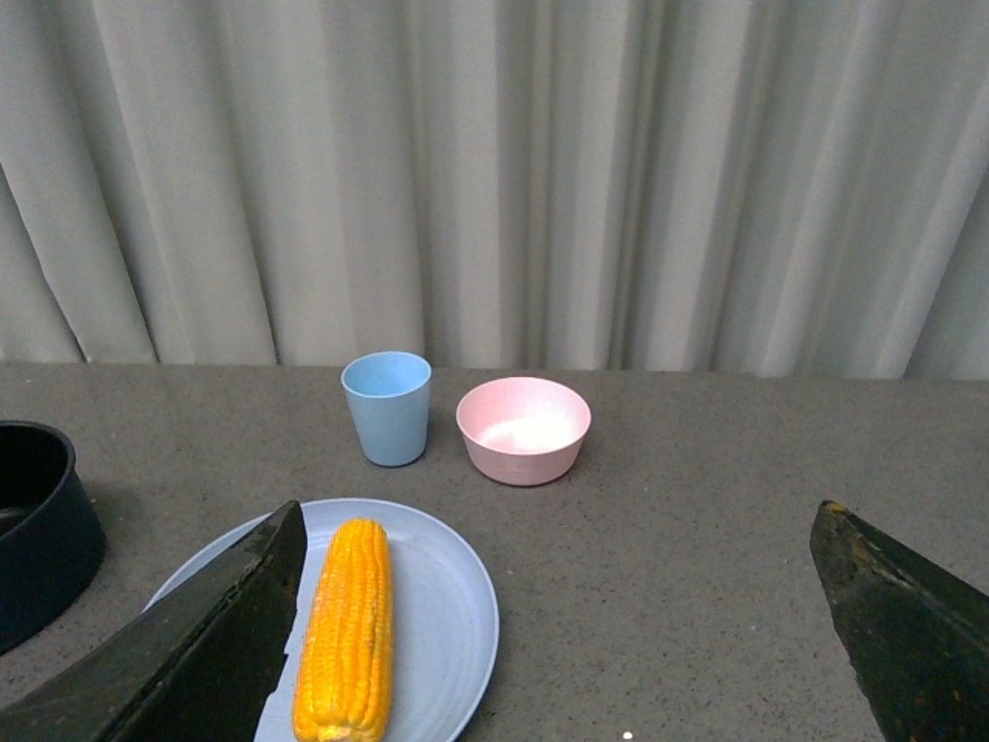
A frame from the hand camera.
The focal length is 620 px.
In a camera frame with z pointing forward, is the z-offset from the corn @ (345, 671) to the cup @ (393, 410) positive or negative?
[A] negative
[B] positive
[B]
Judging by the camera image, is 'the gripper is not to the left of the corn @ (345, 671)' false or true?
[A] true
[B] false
[A]
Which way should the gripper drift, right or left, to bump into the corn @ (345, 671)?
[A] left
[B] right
[A]
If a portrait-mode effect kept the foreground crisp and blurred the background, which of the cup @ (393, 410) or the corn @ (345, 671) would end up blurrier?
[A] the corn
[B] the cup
[B]
